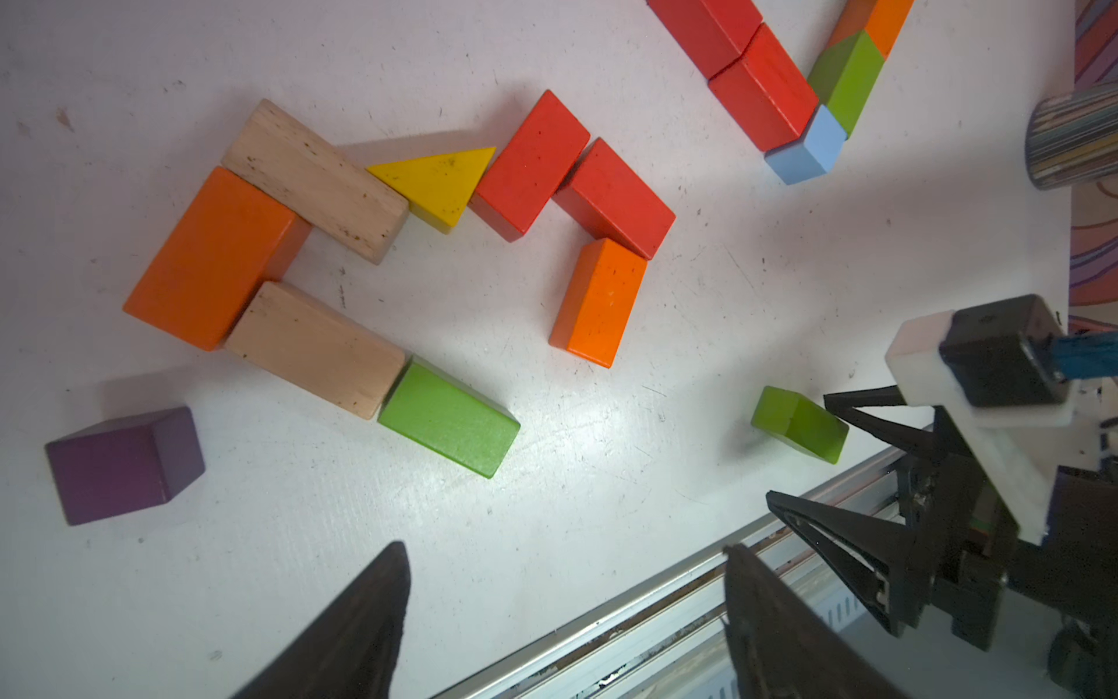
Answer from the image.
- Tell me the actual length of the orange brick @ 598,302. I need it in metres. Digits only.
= 0.059
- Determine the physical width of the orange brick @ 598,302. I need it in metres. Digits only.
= 0.037
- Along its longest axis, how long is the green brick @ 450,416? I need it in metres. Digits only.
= 0.061
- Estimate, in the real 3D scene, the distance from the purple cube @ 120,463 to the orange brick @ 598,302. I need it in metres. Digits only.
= 0.199
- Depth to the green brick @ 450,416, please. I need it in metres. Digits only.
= 0.182
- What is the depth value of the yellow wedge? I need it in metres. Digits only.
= 0.170
